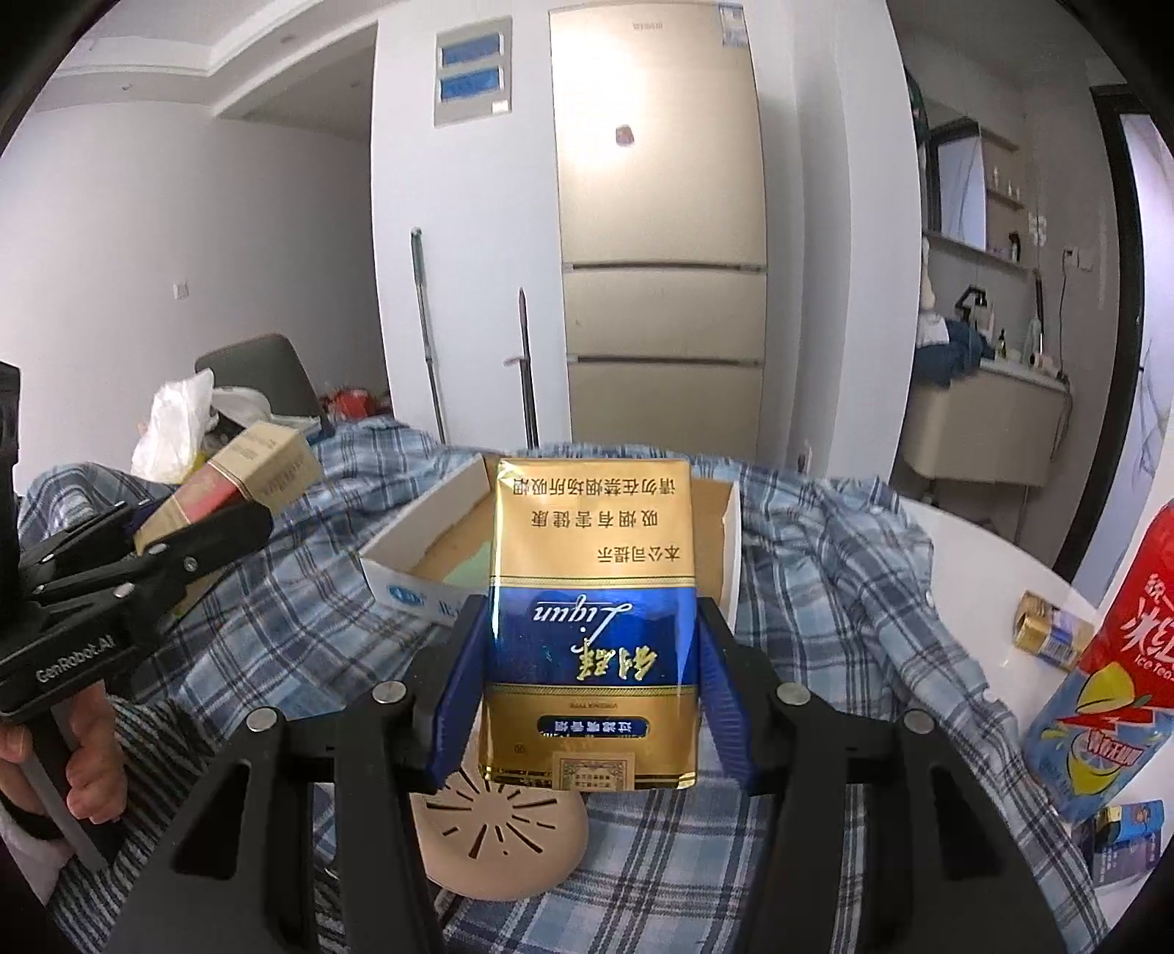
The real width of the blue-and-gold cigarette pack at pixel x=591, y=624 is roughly 5.0 cm.
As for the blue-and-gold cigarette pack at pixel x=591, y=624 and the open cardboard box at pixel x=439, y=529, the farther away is the open cardboard box.
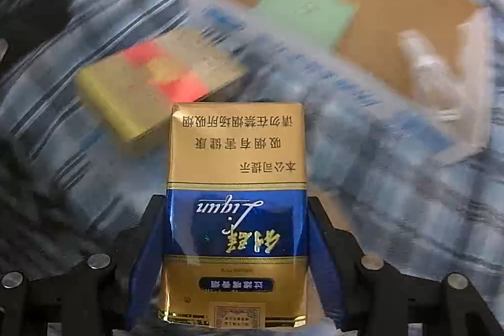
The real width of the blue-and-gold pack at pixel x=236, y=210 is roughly 5.1 cm.
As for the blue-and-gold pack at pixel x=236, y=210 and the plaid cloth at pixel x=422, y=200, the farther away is the plaid cloth.
